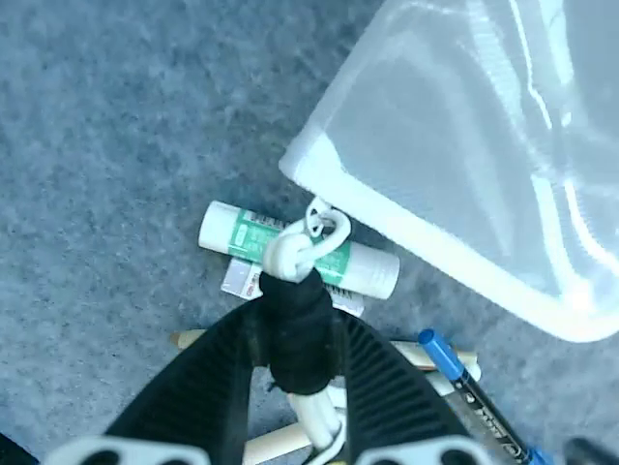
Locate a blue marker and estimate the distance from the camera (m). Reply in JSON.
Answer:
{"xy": [469, 388], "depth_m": 0.198}

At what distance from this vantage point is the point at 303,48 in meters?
0.165

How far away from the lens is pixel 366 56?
0.543 ft

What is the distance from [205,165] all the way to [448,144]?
0.329ft

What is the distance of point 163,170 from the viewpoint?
0.183 metres

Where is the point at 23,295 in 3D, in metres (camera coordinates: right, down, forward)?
(-0.139, 0.030, 0.205)

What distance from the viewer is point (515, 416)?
229 millimetres

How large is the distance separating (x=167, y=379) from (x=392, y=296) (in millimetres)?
130

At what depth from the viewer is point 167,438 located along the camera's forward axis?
78 millimetres

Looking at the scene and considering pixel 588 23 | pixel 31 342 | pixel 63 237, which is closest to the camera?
pixel 588 23

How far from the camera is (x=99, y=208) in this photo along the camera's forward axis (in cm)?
18.9

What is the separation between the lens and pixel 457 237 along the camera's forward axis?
192 mm

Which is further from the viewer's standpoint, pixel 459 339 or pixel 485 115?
pixel 459 339

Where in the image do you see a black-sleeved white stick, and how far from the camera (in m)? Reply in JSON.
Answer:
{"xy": [295, 301], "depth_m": 0.116}

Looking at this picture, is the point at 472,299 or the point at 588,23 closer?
the point at 588,23

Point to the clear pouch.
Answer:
[464,156]

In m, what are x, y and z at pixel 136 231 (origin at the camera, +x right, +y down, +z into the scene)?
(-0.081, -0.001, 0.193)

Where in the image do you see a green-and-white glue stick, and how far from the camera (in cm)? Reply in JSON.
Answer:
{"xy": [247, 233], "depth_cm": 17.5}

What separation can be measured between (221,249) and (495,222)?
118mm

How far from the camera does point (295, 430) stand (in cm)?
22.5

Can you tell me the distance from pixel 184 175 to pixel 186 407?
118 mm
